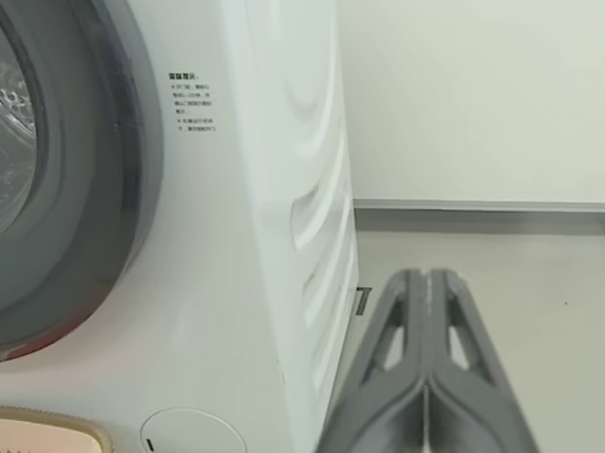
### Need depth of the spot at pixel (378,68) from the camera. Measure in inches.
It's 39.8 inches away.

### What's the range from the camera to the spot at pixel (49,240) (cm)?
About 51.5 centimetres.

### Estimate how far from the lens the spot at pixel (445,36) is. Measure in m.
Close to 0.959 metres.

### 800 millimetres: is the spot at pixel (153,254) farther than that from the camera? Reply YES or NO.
NO

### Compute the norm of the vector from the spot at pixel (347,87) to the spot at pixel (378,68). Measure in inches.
2.4 inches or so.

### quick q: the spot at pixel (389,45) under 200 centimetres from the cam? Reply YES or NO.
YES

